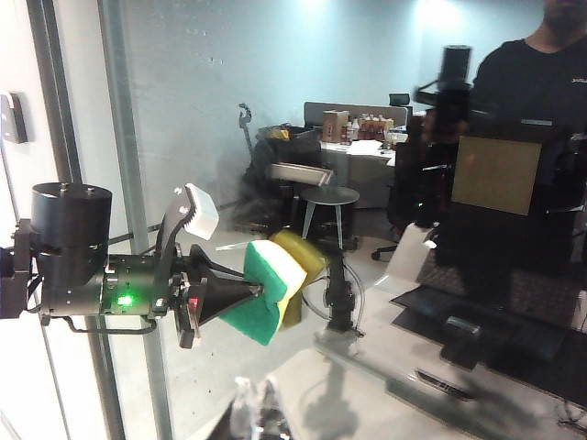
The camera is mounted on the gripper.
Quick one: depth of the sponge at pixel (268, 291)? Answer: approximately 441mm
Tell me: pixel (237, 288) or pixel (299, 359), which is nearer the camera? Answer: pixel (237, 288)
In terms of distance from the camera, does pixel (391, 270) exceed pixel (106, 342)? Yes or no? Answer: yes
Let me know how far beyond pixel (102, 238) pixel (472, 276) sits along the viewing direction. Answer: approximately 956mm
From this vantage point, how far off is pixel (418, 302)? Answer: approximately 1216mm
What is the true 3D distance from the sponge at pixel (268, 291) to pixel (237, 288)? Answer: approximately 35mm
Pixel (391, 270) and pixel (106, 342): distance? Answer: approximately 996mm
